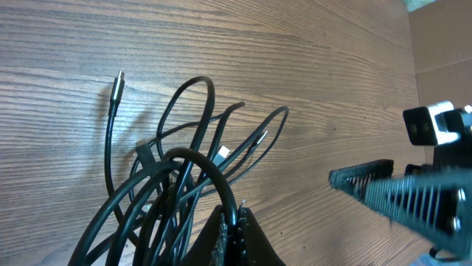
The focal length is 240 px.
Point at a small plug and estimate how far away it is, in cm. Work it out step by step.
Location: (119, 85)
Opposite edges: (111, 115), (122, 71)
Size in the image = sqrt((122 - 111)**2 + (115 - 71)**2) = 45 px
Physical size ~ 5.0 cm
Depth = focal length * physical size / size in the image = 240 * 5.0 / 45 = 26.7 cm
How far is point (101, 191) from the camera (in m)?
0.243
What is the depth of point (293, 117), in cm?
42.3
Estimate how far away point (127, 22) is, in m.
0.274
